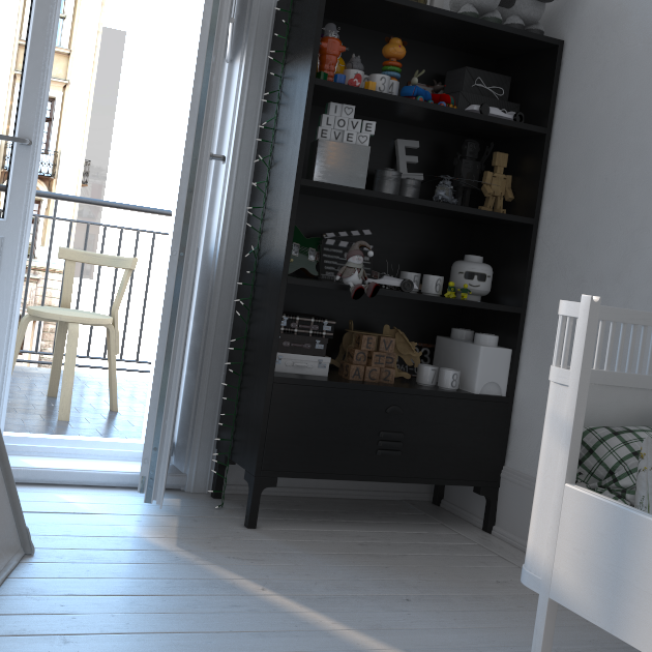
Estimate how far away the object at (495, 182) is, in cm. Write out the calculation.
Edge pixels: (499, 151), (496, 212)
Actual size ≈ 21.0 cm
Apparent size = √((499 − 496)² + (212 − 151)²) = 61 px
Focal length ≈ 920 px
Depth = focal length × actual size / apparent size = 920 × 21.0 / 61 = 316.7 cm
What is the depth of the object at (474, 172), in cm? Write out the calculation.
Edge pixels: (478, 141), (458, 204)
Actual size ≈ 23.2 cm
Apparent size = √((478 − 458)² + (204 − 141)²) = 66 px
Depth = focal length × actual size / apparent size = 920 × 23.2 / 66 = 323.4 cm
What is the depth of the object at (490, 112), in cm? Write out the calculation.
Edge pixels: (468, 105), (523, 117)
Actual size ≈ 18.9 cm
Apparent size = √((523 − 468)² + (117 − 105)²) = 56 px
Depth = focal length × actual size / apparent size = 920 × 18.9 / 56 = 310.5 cm
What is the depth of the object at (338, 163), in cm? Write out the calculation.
Edge pixels: (315, 159), (368, 167)
Actual size ≈ 16.9 cm
Apparent size = √((368 − 315)² + (167 − 159)²) = 54 px
Depth = focal length × actual size / apparent size = 920 × 16.9 / 54 = 287.9 cm
